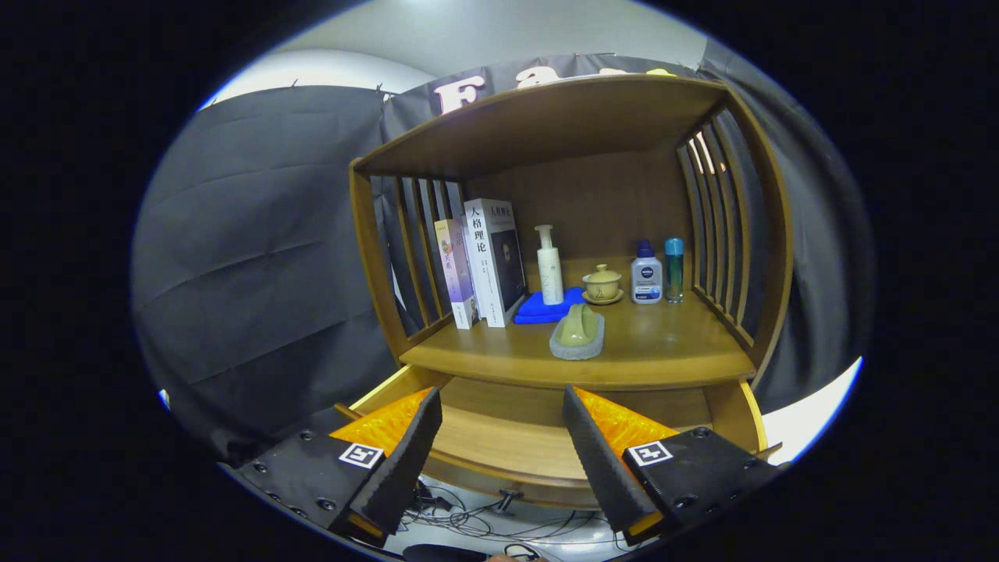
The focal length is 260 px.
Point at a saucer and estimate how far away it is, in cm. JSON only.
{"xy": [609, 301], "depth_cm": 47.5}
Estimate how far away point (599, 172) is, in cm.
47.7
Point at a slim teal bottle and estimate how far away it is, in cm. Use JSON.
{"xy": [674, 244], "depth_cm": 38.9}
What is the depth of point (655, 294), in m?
0.44
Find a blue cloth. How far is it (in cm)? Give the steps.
Position in the image: (535, 313)
Endpoints: (518, 311), (585, 302)
Size in the image = sqrt((585 - 518)^2 + (311 - 302)^2) = 68 px
Physical size: about 12.8 cm
Depth = focal length * physical size / size in the image = 260 * 12.8 / 68 = 48.9 cm
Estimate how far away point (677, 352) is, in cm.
27.0
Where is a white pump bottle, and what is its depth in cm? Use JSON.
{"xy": [549, 266], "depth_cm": 48.8}
